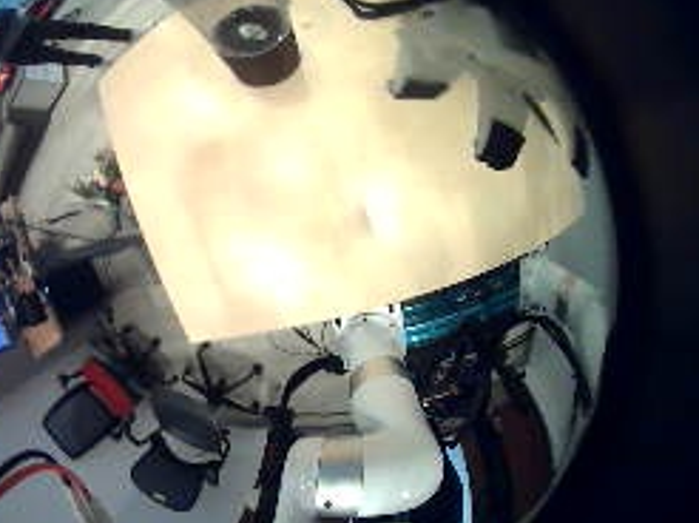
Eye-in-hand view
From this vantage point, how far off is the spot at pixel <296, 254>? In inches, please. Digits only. 13.8
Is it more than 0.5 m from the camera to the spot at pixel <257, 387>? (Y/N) Y
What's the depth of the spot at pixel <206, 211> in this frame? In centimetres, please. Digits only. 30.9
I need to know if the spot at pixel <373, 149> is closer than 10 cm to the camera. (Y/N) N
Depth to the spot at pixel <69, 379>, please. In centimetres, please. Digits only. 40.4
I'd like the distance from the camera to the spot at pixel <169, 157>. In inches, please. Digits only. 10.8
